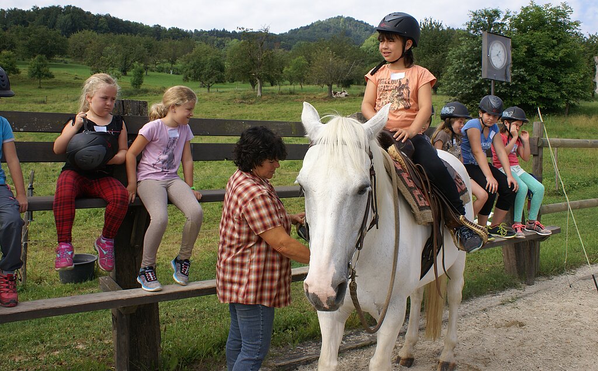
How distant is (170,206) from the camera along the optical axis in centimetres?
1070

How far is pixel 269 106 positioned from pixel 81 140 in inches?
1174

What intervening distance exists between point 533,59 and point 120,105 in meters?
34.6

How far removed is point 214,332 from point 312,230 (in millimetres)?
2670

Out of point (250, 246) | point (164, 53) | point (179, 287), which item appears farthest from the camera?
point (164, 53)

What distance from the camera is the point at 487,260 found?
753 centimetres

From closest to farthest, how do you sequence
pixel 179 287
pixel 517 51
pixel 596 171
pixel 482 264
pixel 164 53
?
pixel 179 287, pixel 482 264, pixel 596 171, pixel 517 51, pixel 164 53

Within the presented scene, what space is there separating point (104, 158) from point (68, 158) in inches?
9.0

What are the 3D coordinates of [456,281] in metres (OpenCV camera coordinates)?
(1.53, 0.93, 4.31)

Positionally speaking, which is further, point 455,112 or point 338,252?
point 455,112

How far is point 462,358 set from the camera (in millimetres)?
4355

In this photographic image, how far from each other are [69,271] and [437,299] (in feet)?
14.7

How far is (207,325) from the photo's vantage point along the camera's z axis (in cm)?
446

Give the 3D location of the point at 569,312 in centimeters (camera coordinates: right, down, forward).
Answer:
(333, 156, 548)

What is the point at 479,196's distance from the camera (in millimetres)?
5234

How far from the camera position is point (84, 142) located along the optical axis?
3027 millimetres

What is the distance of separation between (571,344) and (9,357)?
210 inches

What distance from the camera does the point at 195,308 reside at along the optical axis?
16.9 feet

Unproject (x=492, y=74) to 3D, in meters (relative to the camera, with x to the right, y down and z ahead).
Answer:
(3.32, -1.91, 7.63)

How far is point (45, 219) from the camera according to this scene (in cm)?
912

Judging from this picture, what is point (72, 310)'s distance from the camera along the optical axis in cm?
273

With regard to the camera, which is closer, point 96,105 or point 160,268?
point 96,105

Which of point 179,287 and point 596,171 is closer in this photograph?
point 179,287
